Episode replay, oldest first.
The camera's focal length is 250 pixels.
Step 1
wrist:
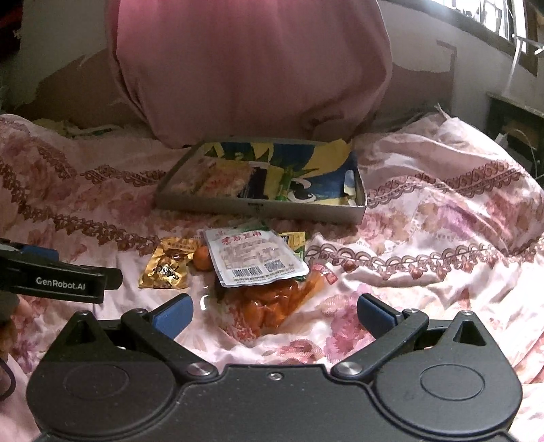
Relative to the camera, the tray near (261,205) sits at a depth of 380 millimetres.
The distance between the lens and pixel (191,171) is 452 millimetres.
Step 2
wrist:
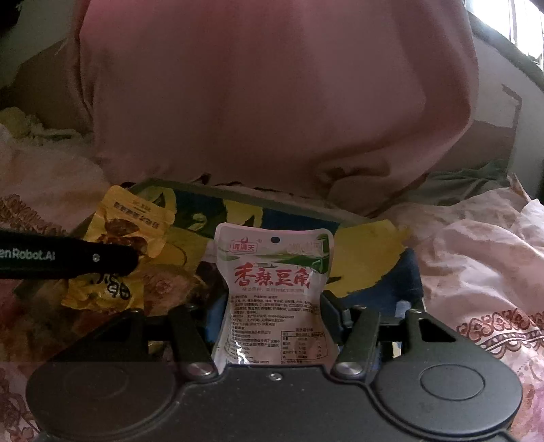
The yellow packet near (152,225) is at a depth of 181 millimetres.
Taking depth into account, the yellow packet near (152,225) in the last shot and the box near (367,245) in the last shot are 229 millimetres apart.
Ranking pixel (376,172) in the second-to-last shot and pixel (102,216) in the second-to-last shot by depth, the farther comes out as pixel (376,172) in the second-to-last shot.
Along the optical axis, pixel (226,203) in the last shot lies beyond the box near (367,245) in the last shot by 45 millimetres.
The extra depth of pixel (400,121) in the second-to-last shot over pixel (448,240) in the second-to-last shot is 365 millimetres.
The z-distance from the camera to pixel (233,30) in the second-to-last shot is 541 millimetres.
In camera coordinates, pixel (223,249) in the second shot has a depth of 177 millimetres.
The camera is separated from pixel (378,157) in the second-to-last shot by 516 millimetres.
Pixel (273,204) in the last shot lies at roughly 328 millimetres from the camera.
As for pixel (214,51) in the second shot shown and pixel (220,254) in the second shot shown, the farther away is pixel (214,51) in the second shot shown.
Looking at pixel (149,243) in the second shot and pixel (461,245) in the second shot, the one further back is pixel (461,245) in the second shot.
